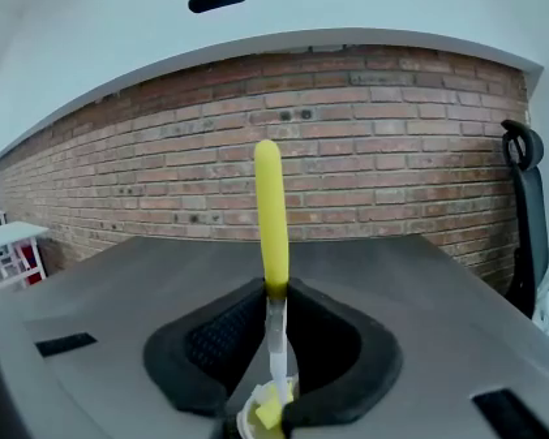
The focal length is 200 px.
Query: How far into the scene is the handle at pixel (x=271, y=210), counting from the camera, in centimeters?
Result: 10 cm.
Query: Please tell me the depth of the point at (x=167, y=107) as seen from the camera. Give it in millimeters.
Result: 652 mm.
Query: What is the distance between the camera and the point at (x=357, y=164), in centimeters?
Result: 61 cm.
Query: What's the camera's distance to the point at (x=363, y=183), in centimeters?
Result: 62 cm.
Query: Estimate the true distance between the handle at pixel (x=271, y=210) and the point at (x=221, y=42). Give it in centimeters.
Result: 64 cm.
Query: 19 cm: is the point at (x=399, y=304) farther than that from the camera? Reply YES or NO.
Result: YES.
